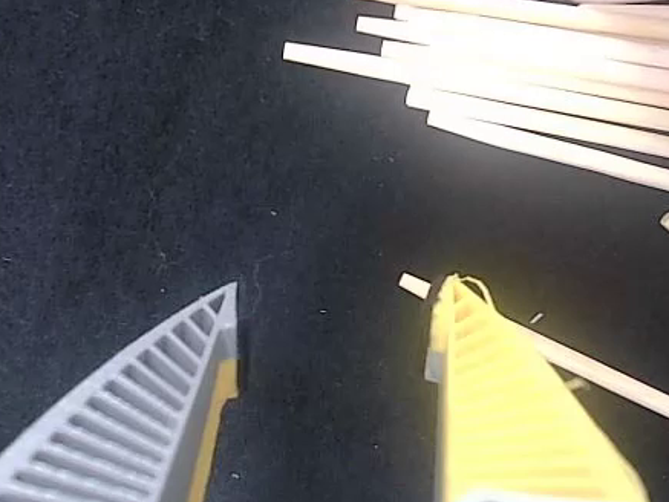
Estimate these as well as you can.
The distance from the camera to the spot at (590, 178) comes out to 0.19 m.
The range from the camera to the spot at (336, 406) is 0.19 m.
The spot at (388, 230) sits 0.19 m from the camera.
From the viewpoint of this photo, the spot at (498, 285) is 0.19 m away.
